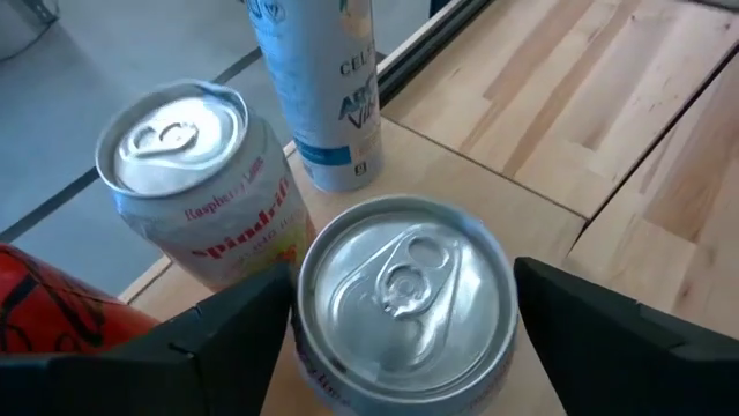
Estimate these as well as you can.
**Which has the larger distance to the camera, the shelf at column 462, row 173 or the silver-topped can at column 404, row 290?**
The shelf.

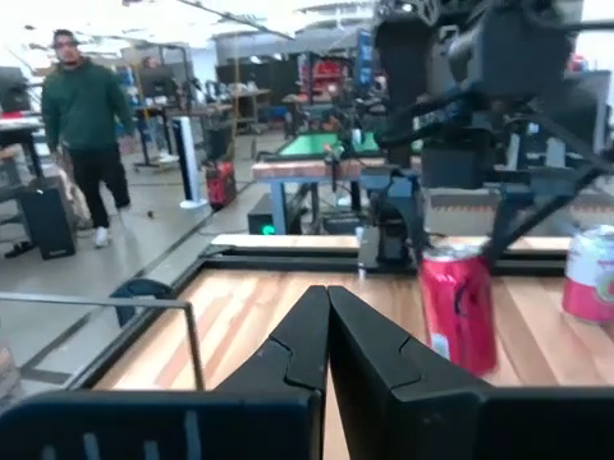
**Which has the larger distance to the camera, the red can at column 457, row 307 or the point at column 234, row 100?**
The point at column 234, row 100.

